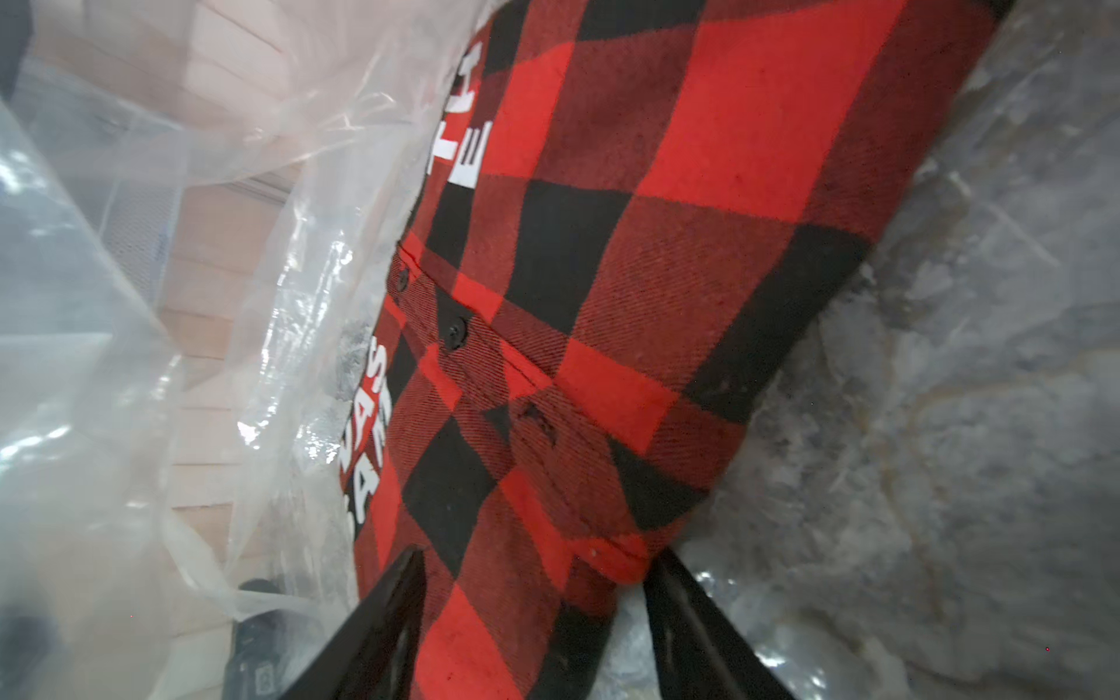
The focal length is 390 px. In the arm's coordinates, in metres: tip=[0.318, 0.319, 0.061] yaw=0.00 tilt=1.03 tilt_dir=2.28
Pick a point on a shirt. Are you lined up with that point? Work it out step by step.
Shirt: pixel (674, 158)
Going straight down, the gripper lands at: (567, 562)
Error right in the image ≈ 0.039 m
Error up in the image ≈ 0.090 m
Image right, in the arm's axes = (cos(yaw), sin(yaw)) = (cos(0.00), sin(0.00)) = (1.000, 0.000)
Image up, in the arm's axes = (-sin(yaw), cos(yaw)) = (0.000, 1.000)
Move = error right · image right + error up · image up = 0.039 · (1.000, 0.000) + 0.090 · (0.000, 1.000) = (0.039, 0.090) m
New position = tip + move = (0.318, 0.319) + (0.039, 0.090) = (0.357, 0.409) m
Length of the move = √(0.039² + 0.090²) = 0.098 m
Lined up (within 0.02 m)? 0.098 ≥ 0.02, so no
